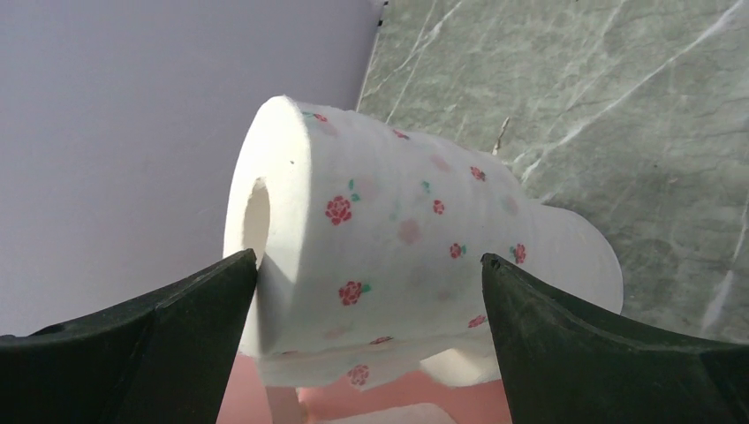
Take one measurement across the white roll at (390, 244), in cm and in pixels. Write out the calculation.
Actual size ≈ 22.7 cm
Opposite edges: (224, 239), (612, 251)
Size in the image = √((612 − 224)² + (251 − 239)²) = 388 px
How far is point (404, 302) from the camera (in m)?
0.146
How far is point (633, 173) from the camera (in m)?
0.238
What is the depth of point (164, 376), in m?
0.087
